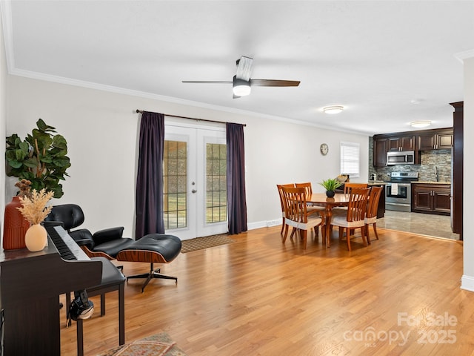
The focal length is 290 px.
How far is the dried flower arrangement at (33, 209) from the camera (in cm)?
157.4
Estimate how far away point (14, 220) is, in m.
1.571
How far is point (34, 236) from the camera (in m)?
1.521
